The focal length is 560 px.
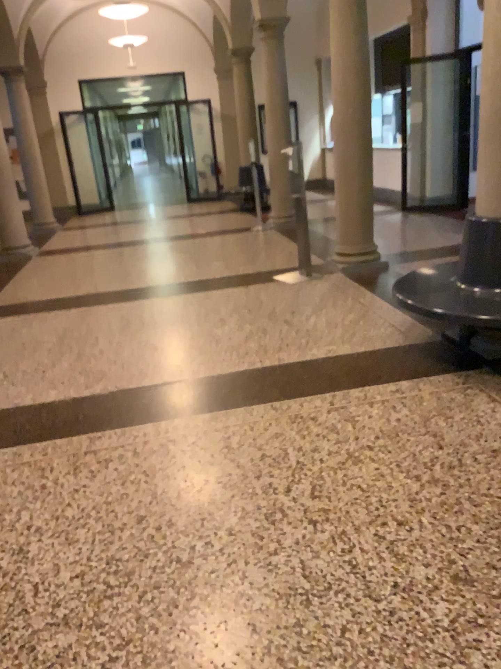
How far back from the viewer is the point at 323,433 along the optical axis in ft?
9.16

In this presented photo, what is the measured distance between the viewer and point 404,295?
3.52 m

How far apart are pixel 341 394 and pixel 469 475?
3.10 feet

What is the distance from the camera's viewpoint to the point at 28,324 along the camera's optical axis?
4918 mm

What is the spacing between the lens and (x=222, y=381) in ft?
11.5

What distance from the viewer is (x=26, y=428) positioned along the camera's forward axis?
10.3 feet

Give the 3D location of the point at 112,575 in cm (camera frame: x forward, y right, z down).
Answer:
(201, -49, 89)

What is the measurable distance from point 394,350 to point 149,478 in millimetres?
1873

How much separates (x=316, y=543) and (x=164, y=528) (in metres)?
0.61

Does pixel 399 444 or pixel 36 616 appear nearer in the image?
pixel 36 616

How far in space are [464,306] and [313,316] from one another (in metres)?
1.47

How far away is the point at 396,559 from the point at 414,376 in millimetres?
1526

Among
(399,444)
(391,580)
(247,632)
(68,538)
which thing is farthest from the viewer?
(399,444)

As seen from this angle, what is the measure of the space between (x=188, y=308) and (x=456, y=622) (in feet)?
12.0

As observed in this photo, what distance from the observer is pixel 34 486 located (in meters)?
2.59

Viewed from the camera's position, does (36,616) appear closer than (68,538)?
Yes

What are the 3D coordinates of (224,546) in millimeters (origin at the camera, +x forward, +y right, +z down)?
(2100, -94, 824)

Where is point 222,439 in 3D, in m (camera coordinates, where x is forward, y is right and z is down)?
(2.85, -0.14, 0.57)

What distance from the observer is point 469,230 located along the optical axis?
3.45 meters

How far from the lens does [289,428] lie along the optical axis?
2.87 metres

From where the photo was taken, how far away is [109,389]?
353cm

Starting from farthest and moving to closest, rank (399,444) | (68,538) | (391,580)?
(399,444) → (68,538) → (391,580)
